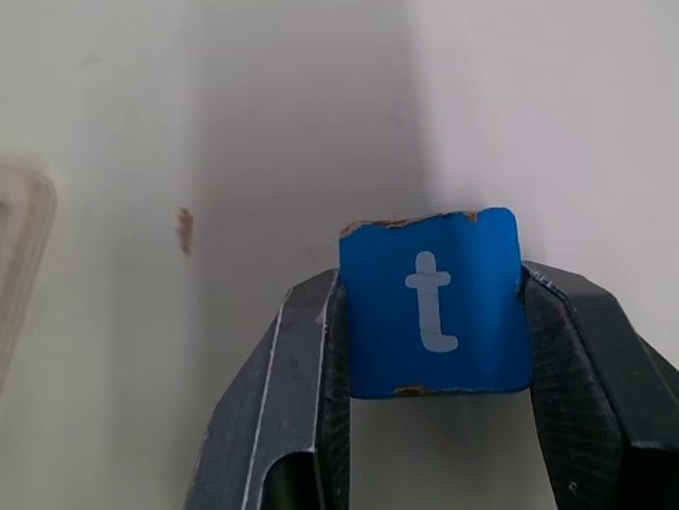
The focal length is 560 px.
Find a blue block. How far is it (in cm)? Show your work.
Pixel: (435, 311)
Edge pixels: (427, 218), (443, 391)
Span in pixels = √((443 - 427)² + (391 - 218)²) = 174 px
Physical span ≈ 3.0 cm
Distance from the camera = focal length × physical span / span in pixels = 560 × 3.0 / 174 = 9.7 cm
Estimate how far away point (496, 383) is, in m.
0.09
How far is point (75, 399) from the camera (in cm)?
11.3
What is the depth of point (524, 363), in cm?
9.0
